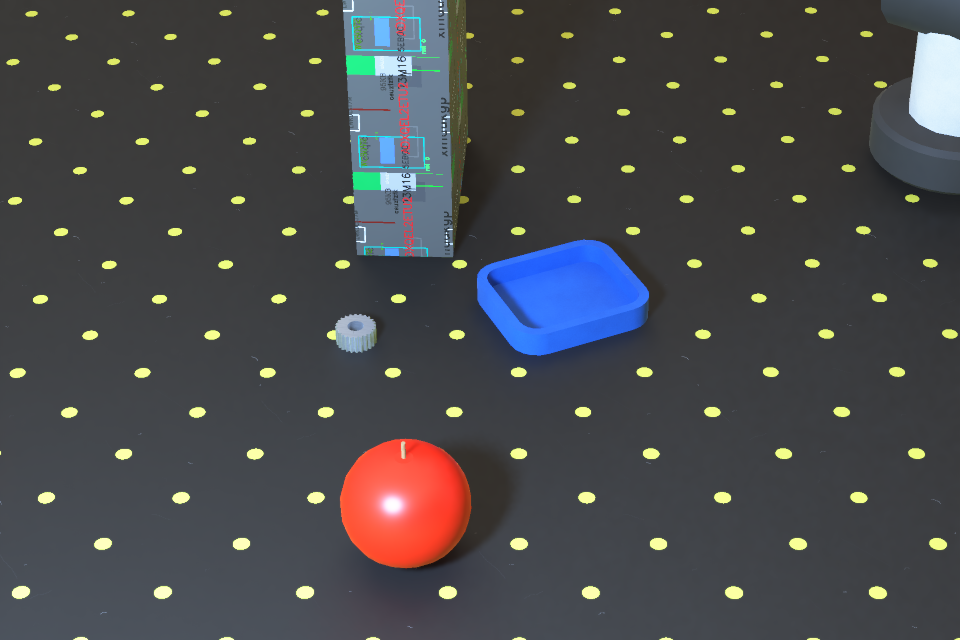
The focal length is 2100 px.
- For this image, determine the depth of point (926,459).
- 1.24 metres
- How far is the gear at (356,333) from where the picture was taken?
- 1.33 metres
- Tell me the distance between the camera and the tray at (562,297).
- 1.37 metres
- camera to point (579,343) distance pls
- 1.34 metres
- How far apart are the gear at (356,333) and the tray at (562,297) in real space, point to point?
- 0.14 metres
- depth from camera for point (875,1)
- 1.70 metres
- At what distance from the camera does point (917,82) appear?
- 1.47 metres
